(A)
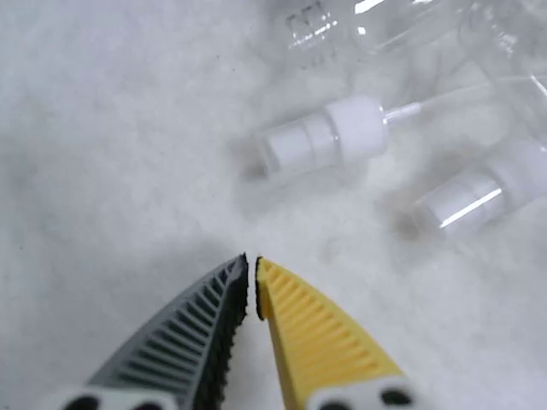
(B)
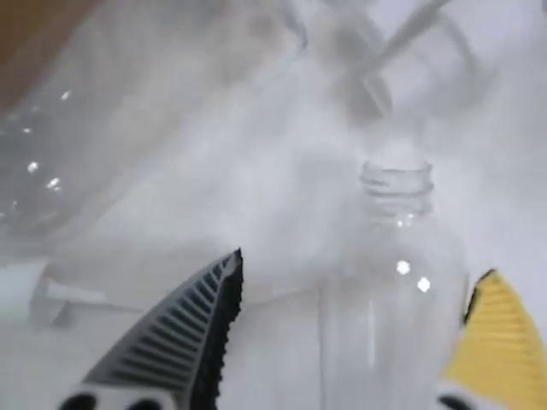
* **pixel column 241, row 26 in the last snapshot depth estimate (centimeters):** 12.3
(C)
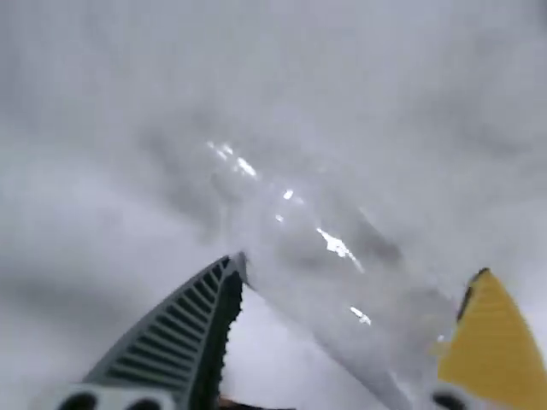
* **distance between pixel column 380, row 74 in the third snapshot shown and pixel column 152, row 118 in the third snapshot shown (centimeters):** 6.7
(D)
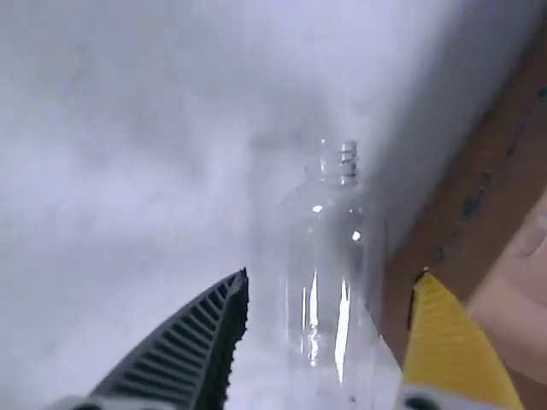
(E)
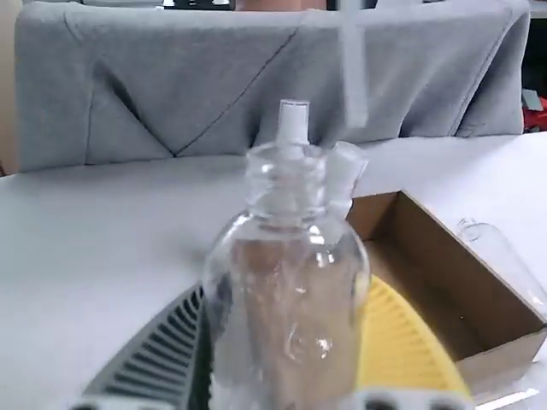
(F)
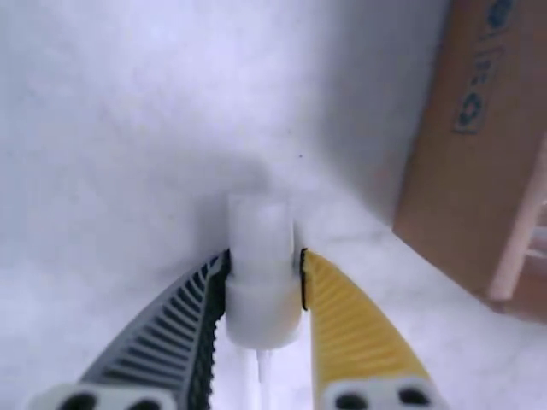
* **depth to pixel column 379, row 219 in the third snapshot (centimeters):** 13.2
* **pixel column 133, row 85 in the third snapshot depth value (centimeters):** 11.0
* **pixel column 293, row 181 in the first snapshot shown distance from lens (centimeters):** 15.3
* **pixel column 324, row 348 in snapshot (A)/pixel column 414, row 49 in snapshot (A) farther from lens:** pixel column 414, row 49 in snapshot (A)
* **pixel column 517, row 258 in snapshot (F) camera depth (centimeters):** 7.5
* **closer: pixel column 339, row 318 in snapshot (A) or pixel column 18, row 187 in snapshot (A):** pixel column 339, row 318 in snapshot (A)
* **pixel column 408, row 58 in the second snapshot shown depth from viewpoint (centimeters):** 11.9
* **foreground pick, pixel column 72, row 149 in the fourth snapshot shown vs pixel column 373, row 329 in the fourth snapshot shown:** pixel column 72, row 149 in the fourth snapshot shown
